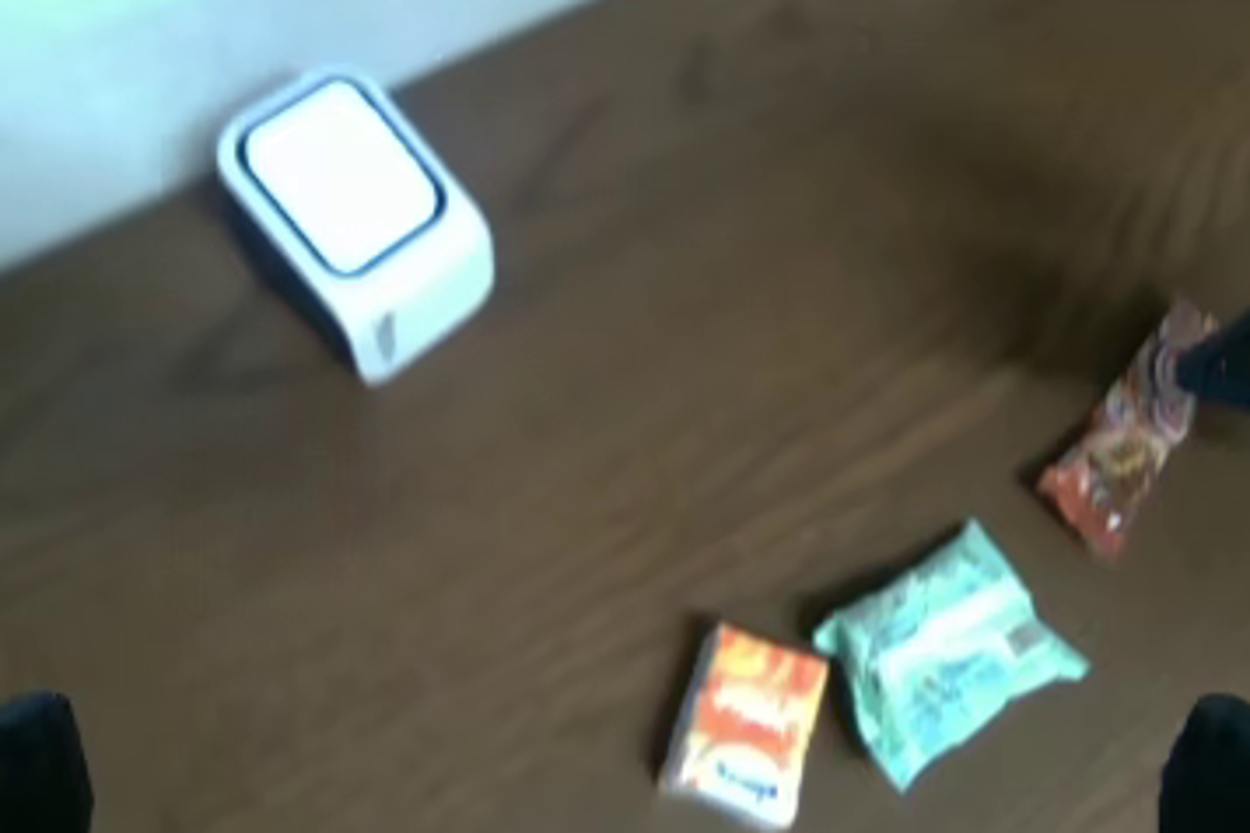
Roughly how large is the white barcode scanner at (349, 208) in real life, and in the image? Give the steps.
Physical size ≈ 13.8 cm
Endpoints: (264, 103), (449, 332)
Size in the image = √((449 − 264)² + (332 − 103)²) = 294 px
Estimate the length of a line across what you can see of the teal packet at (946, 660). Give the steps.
Physical size ≈ 7.1 cm
Endpoints: (893, 583), (986, 718)
Size in the image = √((986 − 893)² + (718 − 583)²) = 164 px
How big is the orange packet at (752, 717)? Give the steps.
Physical size ≈ 7.2 cm
Endpoints: (722, 810), (777, 644)
Size in the image = √((777 − 722)² + (810 − 644)²) = 175 px
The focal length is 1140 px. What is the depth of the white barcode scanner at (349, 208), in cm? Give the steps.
Depth = focal length × physical size ÷ size in the image = 1140 × 13.8 ÷ 294 = 53.5 cm
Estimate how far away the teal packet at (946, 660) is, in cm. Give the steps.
Depth = focal length × physical size ÷ size in the image = 1140 × 7.1 ÷ 164 = 49.4 cm
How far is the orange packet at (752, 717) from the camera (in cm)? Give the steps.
Depth = focal length × physical size ÷ size in the image = 1140 × 7.2 ÷ 175 = 46.9 cm
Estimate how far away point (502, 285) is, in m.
0.60
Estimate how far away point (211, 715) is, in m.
0.48
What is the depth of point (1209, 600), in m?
0.58
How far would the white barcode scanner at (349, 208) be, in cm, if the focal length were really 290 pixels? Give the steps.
Depth = focal length × physical size ÷ size in the image = 290 × 13.8 ÷ 294 = 13.6 cm
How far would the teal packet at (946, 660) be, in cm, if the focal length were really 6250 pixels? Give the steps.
Depth = focal length × physical size ÷ size in the image = 6250 × 7.1 ÷ 164 = 270.6 cm
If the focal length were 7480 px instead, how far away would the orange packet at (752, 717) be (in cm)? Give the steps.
Depth = focal length × physical size ÷ size in the image = 7480 × 7.2 ÷ 175 = 307.7 cm
